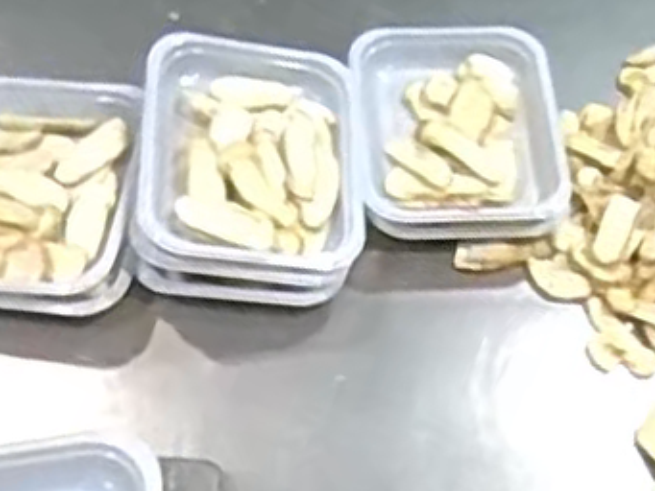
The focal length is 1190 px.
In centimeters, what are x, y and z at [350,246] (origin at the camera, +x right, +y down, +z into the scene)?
(1.3, 0.1, 64.3)

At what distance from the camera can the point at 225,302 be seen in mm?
666

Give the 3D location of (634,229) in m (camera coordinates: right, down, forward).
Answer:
(0.174, -0.009, 0.666)

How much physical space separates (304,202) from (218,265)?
0.06 meters

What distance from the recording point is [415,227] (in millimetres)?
657

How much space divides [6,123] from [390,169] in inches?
8.63

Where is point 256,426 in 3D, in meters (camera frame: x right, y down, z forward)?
(-0.037, 0.095, 0.620)

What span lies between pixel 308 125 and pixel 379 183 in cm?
5.1

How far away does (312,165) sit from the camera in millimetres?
665

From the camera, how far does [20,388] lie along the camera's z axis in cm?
63.2

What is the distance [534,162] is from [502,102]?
47 millimetres

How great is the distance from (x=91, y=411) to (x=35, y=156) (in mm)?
154

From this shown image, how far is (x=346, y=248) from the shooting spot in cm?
64.2

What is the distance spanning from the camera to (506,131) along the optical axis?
69.7cm

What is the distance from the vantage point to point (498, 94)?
708mm

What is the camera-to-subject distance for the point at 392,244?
2.228 feet

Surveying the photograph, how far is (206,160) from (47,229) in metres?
0.09

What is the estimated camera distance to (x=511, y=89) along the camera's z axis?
71.7 centimetres
